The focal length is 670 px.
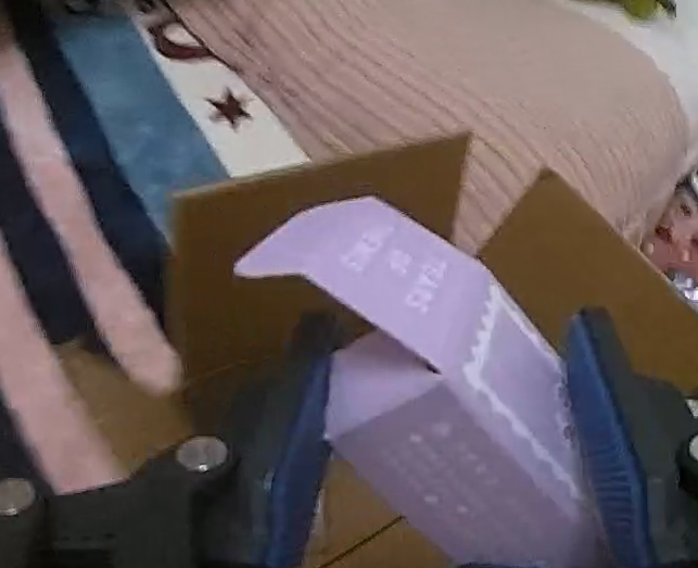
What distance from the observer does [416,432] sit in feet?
0.343

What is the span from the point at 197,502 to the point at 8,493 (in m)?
0.028

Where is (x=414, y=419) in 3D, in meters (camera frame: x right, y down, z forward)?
(0.010, 0.021, 0.103)

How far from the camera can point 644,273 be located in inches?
9.29

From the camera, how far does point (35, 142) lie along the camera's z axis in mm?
392

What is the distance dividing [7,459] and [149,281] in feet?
0.443

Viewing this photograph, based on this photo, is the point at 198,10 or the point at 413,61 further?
the point at 198,10

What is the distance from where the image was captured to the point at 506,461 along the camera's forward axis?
103mm

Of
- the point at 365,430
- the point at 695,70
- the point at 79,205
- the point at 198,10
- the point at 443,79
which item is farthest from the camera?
the point at 695,70

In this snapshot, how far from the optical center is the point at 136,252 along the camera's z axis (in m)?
0.377

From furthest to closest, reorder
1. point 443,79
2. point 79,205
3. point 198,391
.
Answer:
point 443,79 → point 79,205 → point 198,391

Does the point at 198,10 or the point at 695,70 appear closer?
the point at 198,10

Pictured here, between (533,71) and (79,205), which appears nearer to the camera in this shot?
(79,205)

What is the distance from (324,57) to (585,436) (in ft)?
1.341

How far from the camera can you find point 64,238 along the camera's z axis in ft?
1.188

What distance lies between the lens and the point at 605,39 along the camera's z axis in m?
0.528

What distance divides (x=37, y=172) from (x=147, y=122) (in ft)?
0.304

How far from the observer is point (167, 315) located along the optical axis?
361 mm

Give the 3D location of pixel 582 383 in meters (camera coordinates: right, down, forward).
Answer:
(0.038, 0.018, 0.105)

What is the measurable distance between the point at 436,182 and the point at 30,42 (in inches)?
14.12

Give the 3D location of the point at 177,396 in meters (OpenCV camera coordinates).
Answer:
(-0.058, 0.039, 0.219)

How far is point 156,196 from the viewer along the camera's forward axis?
0.407 metres

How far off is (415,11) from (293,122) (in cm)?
14.0
